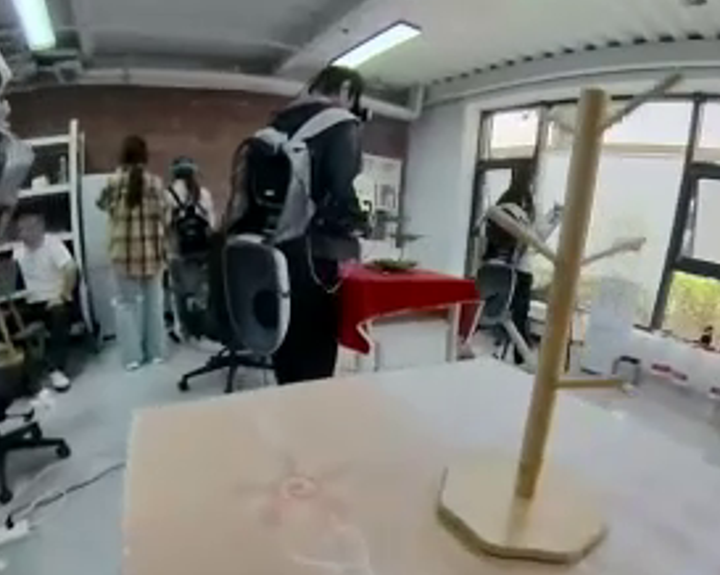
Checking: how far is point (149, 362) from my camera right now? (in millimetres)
3123 millimetres

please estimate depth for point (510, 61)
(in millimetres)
4030 millimetres

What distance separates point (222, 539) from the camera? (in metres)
0.277 metres

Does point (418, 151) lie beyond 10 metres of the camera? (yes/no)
no

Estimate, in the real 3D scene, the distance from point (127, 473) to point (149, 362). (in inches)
122.1 inches

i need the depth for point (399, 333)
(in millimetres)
1917 millimetres

